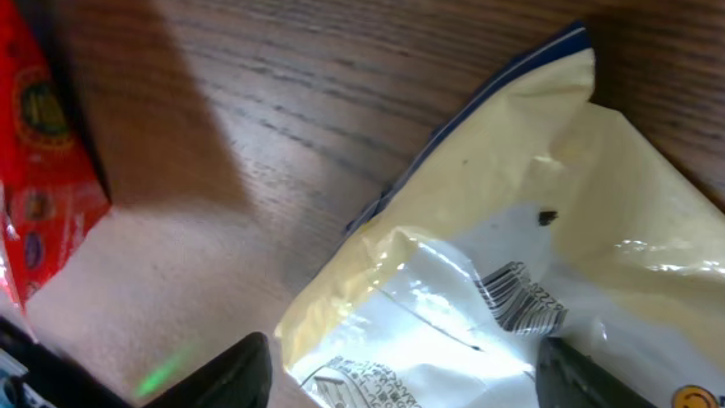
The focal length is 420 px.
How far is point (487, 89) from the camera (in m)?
0.083
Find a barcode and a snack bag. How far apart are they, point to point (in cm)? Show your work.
Barcode: pixel (528, 313), depth ≈ 8.3 cm
Snack bag: pixel (542, 232), depth ≈ 7.9 cm
Offset in the image plane ≈ 1.6 cm
Depth offset = 8.3 − 7.9 = 0.4 cm
Distance = √(offset in the image plane² + depth offset²) = √(1.6² + 0.4²) = 1.6 cm
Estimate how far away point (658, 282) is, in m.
0.083
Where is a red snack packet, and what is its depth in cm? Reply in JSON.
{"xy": [55, 200], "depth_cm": 15.8}
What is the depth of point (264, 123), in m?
0.125
